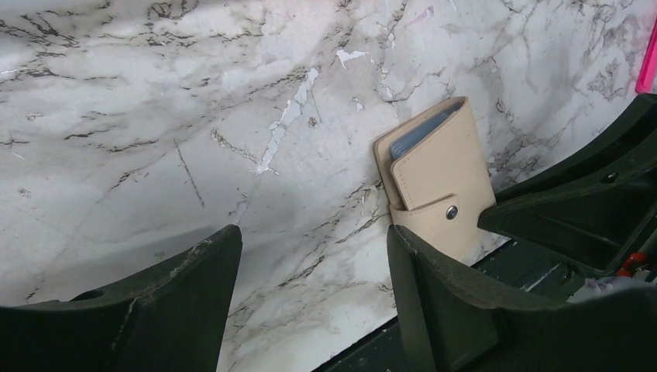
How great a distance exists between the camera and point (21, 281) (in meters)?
0.120

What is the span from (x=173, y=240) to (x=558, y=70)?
13.06 inches

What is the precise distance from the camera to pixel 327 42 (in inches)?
6.60

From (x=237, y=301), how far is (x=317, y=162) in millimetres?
82

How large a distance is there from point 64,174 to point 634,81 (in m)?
0.543

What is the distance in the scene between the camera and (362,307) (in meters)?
0.218

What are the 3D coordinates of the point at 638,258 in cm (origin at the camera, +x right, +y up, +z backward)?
(18.6, -4.1, -20.1)

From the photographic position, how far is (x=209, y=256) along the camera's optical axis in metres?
0.105

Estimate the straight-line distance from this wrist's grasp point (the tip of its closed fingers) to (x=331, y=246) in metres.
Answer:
0.048

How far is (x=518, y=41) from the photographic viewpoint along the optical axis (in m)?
0.253

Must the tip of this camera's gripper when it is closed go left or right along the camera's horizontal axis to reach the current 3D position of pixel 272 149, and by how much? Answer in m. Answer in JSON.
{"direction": "left", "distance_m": 0.022}

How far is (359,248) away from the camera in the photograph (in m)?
0.206

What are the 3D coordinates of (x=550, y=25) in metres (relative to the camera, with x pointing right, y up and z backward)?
(0.179, 0.135, -0.272)

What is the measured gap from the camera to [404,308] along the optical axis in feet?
0.388

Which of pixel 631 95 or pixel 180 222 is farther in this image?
pixel 631 95

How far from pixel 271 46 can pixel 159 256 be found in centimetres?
10.5

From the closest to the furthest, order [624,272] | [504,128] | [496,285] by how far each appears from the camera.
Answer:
[496,285]
[624,272]
[504,128]

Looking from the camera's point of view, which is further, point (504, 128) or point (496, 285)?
point (504, 128)

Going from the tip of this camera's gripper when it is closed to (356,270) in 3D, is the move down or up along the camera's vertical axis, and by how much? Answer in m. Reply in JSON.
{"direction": "down", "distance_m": 0.031}

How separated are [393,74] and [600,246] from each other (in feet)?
0.556

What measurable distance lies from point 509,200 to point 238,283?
7.39 inches

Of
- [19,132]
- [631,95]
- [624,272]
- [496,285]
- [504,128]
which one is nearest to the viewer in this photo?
[496,285]

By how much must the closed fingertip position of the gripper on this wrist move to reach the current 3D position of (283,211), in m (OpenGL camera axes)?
(-0.018, 0.008, -0.024)

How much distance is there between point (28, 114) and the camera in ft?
0.369

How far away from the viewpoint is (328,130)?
0.178 m

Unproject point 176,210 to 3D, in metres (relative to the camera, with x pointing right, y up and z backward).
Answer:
(-0.067, -0.009, -0.144)
